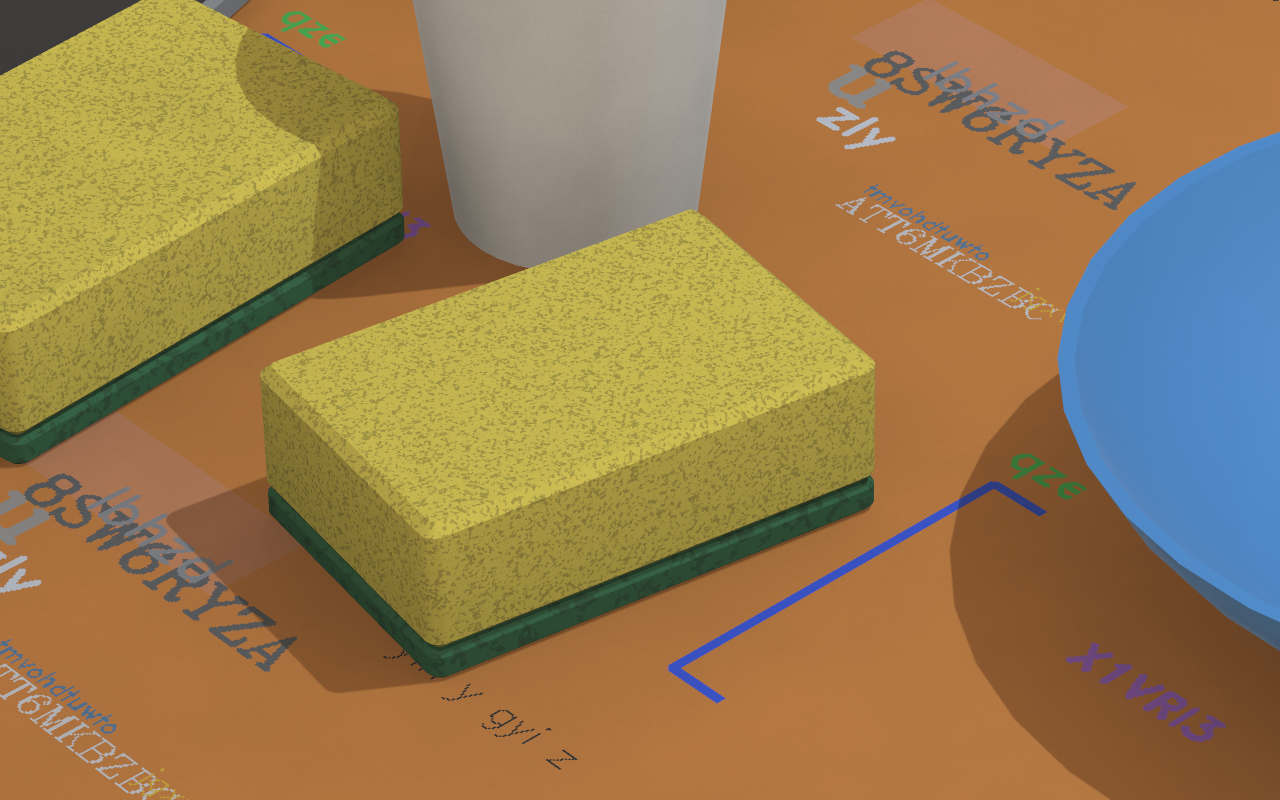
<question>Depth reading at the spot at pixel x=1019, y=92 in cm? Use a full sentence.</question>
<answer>Looking through the camera, the spot at pixel x=1019, y=92 is about 114.3 centimetres away.</answer>
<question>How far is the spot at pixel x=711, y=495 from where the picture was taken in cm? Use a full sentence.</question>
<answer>Looking through the camera, the spot at pixel x=711, y=495 is about 100.5 centimetres away.</answer>
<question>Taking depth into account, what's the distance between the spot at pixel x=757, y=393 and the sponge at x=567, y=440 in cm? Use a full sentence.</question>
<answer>Measured point to point, the spot at pixel x=757, y=393 and the sponge at x=567, y=440 are 3.6 centimetres apart.</answer>
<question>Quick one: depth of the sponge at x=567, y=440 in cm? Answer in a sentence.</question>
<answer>The camera's distance to the sponge at x=567, y=440 comes out to 99.3 centimetres.</answer>
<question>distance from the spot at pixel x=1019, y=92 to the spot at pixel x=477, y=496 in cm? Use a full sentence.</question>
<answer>The straight-line distance between the spot at pixel x=1019, y=92 and the spot at pixel x=477, y=496 is 20.8 centimetres.</answer>
